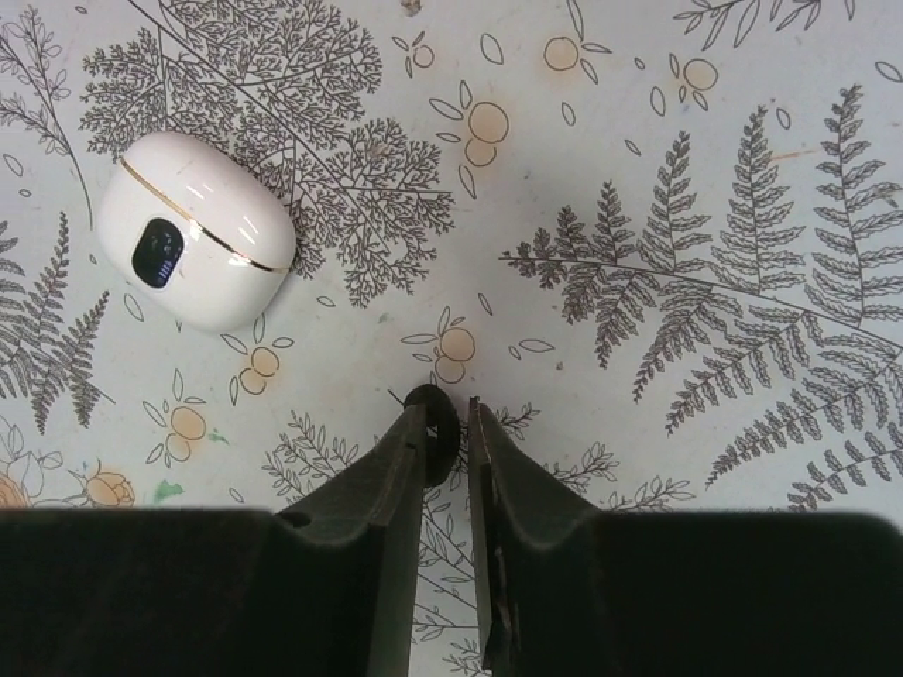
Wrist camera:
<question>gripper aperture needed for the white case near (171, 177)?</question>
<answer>It measures about 0.05 metres.</answer>
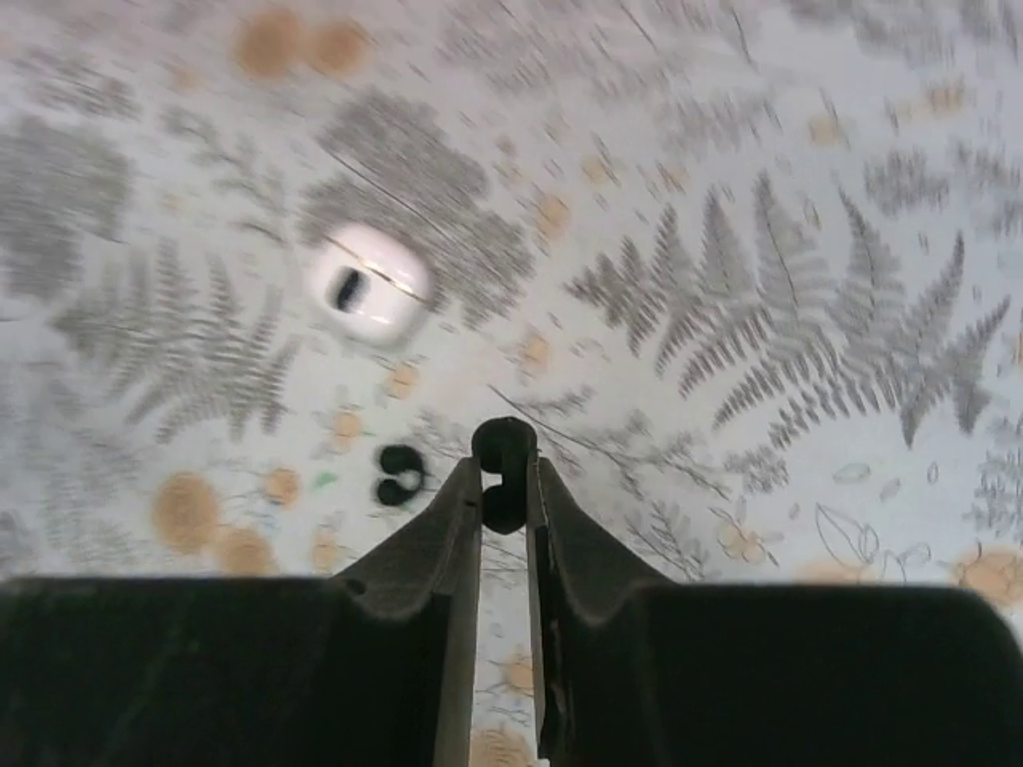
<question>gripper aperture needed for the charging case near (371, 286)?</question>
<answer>It measures about 0.05 metres.</answer>
